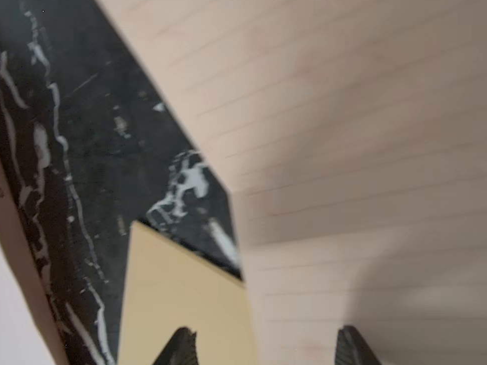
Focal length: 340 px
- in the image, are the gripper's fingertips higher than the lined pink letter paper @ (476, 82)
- No.
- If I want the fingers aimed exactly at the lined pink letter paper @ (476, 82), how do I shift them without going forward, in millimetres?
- 48 mm to the right and 67 mm up in the end effector's frame.
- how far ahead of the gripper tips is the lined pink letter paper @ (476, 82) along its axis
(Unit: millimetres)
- The lined pink letter paper @ (476, 82): 13 mm.
